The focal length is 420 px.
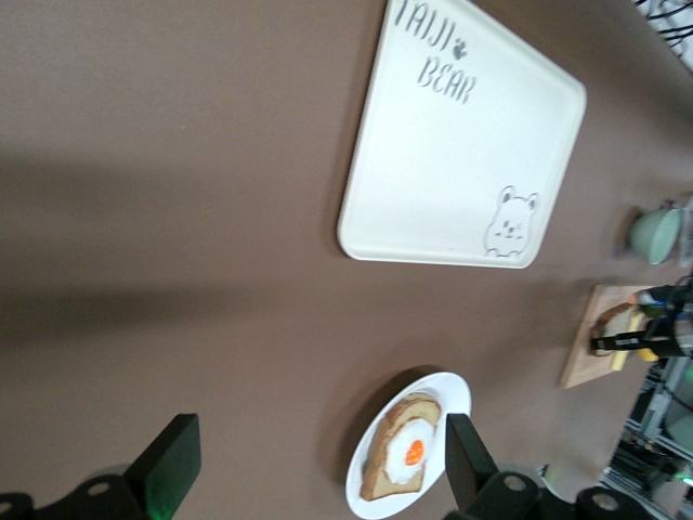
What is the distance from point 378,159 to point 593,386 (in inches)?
38.65

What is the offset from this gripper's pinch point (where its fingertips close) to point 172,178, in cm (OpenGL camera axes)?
(-11.7, 12.4, -13.6)

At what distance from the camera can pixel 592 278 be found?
0.834 metres

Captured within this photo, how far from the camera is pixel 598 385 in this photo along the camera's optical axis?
108.2cm

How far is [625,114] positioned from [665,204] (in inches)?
15.34

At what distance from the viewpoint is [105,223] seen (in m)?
0.283

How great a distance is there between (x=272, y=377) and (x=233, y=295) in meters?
0.104

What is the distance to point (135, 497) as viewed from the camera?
0.108 meters

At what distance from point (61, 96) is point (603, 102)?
2.284ft

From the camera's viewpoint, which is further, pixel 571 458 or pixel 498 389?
pixel 571 458

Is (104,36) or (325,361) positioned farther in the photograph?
(325,361)

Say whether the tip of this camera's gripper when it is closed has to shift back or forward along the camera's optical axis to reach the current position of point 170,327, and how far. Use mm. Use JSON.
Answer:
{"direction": "forward", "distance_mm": 170}

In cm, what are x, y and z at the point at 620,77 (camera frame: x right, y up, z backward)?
(41.9, 29.0, -64.2)

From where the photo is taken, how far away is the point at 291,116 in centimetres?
34.0

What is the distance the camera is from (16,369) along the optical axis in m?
0.278

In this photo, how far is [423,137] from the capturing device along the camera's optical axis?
432 mm

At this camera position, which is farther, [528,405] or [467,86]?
[528,405]

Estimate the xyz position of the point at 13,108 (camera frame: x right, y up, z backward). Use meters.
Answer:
(-0.192, 0.089, -0.237)

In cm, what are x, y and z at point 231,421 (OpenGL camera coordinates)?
(-11.4, -15.0, -40.0)

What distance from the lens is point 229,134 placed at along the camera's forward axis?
314 mm

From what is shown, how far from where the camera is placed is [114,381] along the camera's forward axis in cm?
32.0

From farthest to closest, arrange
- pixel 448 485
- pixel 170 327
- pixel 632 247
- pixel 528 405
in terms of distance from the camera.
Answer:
pixel 632 247 > pixel 528 405 > pixel 448 485 > pixel 170 327

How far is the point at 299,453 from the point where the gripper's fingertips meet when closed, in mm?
348

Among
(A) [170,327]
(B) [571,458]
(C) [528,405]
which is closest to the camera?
(A) [170,327]

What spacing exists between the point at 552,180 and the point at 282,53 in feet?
1.489

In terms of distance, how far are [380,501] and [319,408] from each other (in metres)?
0.191

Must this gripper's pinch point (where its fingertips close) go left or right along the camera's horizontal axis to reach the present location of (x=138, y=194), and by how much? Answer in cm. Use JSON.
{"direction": "left", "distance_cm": 13.7}
